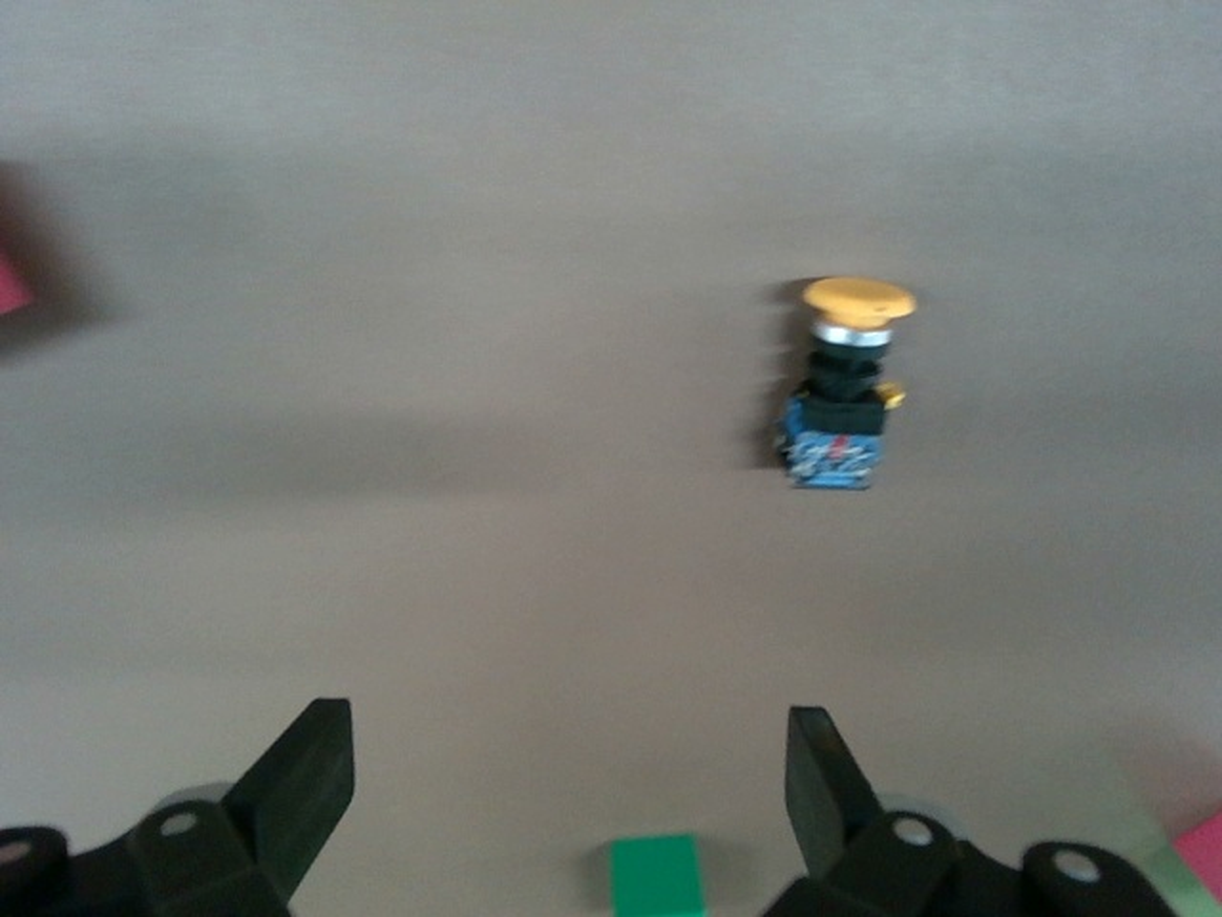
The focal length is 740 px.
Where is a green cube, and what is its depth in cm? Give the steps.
Location: (655, 870)
Edge pixels: (611, 875), (699, 875)
Size in the image = 699 - 611 = 88 px
Real size: about 4.9 cm
Depth = focal length * real size / size in the image = 740 * 4.9 / 88 = 41.2 cm
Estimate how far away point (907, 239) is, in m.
0.29
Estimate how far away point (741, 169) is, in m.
0.27
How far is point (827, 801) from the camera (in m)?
0.12
